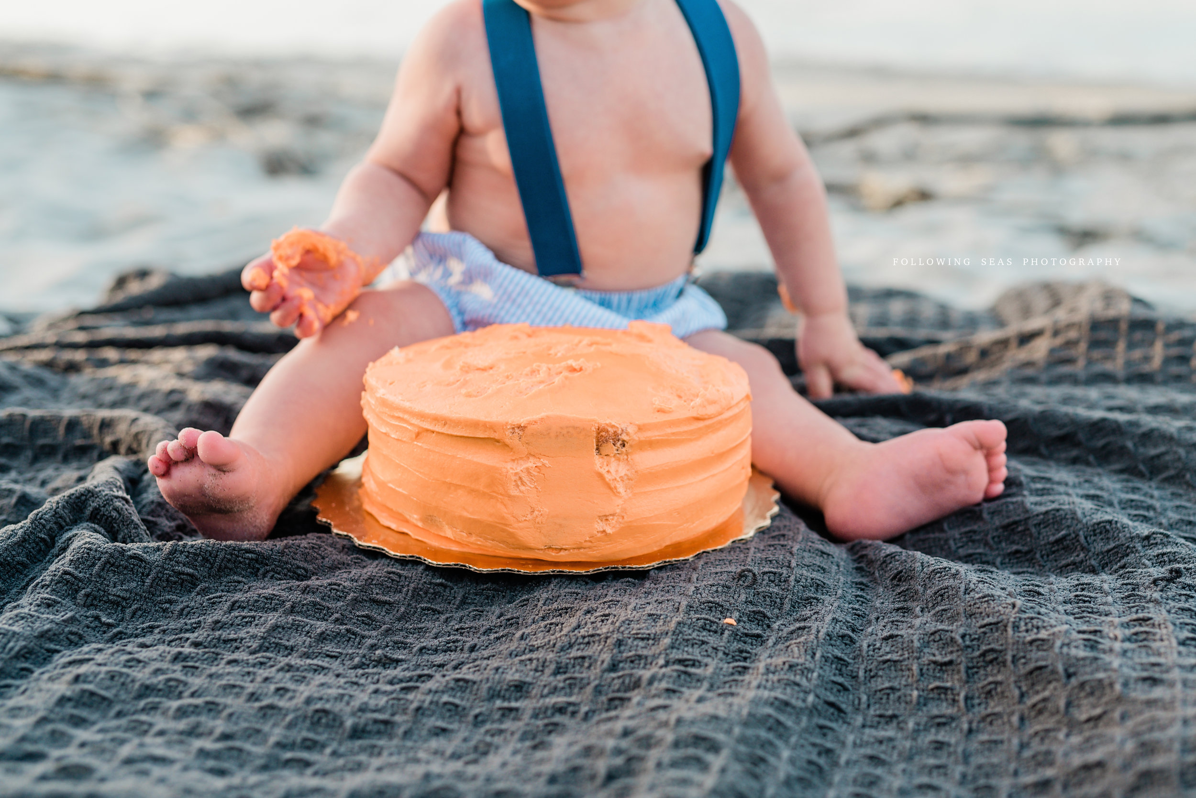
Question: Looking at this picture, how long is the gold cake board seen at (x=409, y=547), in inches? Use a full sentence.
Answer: The overall length of the gold cake board seen at (x=409, y=547) works out to 9.6 in.

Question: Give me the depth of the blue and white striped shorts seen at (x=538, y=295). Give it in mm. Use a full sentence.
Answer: The range from the camera to the blue and white striped shorts seen at (x=538, y=295) is 791 mm.

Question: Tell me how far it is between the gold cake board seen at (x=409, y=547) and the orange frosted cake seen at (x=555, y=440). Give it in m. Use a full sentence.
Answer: The orange frosted cake seen at (x=555, y=440) lies at a distance from the gold cake board seen at (x=409, y=547) of about 0.105 m.

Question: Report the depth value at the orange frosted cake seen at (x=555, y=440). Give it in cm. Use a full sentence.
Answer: Along the camera's viewing axis, the orange frosted cake seen at (x=555, y=440) is 62.5 cm out.

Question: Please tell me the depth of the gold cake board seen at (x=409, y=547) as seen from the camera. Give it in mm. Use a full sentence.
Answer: The camera sees the gold cake board seen at (x=409, y=547) at a depth of 663 mm.

